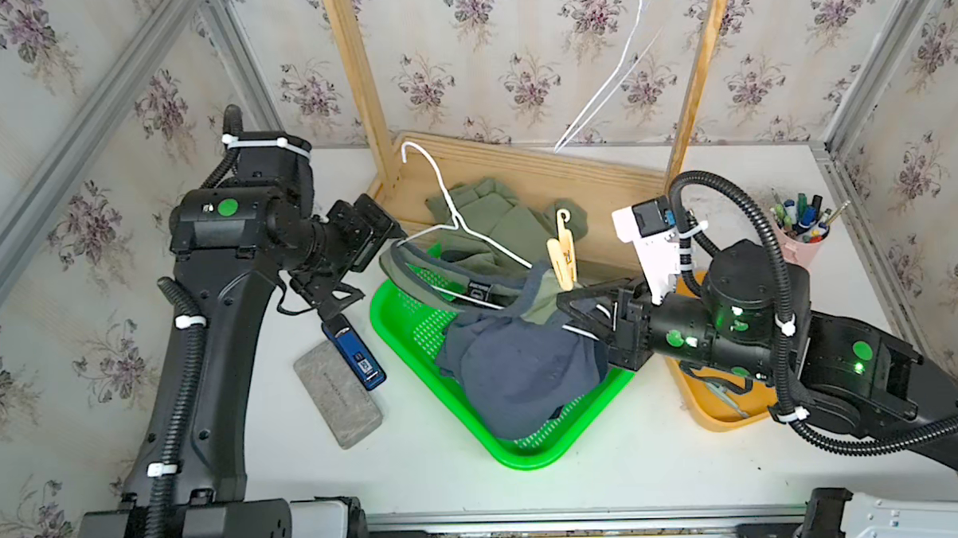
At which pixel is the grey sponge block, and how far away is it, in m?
(351, 412), 0.842 m
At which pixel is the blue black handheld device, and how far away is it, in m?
(372, 378), 0.883 m
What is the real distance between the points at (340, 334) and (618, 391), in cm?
43.2
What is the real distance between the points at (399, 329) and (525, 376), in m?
0.253
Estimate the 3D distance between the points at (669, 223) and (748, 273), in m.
0.098
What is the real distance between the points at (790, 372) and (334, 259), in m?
0.441
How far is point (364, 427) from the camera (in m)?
0.829
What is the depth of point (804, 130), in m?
1.268
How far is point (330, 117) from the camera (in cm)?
121.0
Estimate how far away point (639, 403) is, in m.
0.884
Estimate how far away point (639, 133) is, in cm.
125.9
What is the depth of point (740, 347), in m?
0.451
